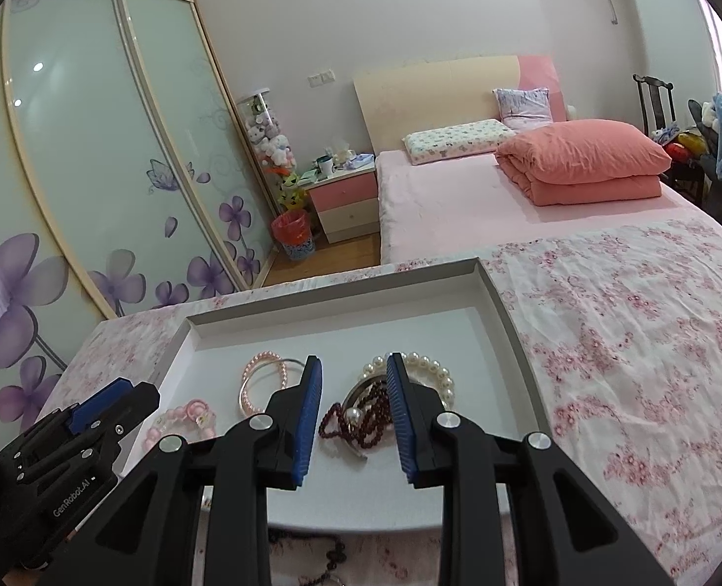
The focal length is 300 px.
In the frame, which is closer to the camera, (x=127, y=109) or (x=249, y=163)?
(x=127, y=109)

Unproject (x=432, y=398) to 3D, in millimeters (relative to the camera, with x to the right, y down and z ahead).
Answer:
(23, 34, 91)

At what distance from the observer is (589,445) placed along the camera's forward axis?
0.131 meters

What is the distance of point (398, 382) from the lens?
0.329 ft

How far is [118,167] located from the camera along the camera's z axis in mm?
897

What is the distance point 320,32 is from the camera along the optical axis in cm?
146.6

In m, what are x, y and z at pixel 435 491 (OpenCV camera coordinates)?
(0.044, 0.116, 0.146)

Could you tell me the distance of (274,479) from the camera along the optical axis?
0.207 feet

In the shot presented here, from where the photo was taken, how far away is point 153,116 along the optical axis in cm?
105.8

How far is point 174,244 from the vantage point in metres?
1.235

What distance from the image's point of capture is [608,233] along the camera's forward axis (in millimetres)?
271

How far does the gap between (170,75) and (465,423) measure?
1.989m

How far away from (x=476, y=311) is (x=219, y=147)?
195.1 cm

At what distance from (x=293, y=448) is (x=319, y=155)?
2241mm

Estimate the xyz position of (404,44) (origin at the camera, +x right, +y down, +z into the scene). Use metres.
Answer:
(0.300, -1.646, 1.497)

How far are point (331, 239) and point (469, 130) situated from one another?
1170 mm

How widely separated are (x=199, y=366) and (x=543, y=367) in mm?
328

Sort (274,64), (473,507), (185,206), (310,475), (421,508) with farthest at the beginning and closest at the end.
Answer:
1. (274,64)
2. (185,206)
3. (310,475)
4. (421,508)
5. (473,507)

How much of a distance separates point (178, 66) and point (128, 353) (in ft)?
6.005

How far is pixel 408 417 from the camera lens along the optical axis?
0.083m

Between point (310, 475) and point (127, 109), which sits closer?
point (310, 475)

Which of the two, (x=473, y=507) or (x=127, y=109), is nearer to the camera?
(x=473, y=507)

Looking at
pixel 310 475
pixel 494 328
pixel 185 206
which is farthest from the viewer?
pixel 185 206
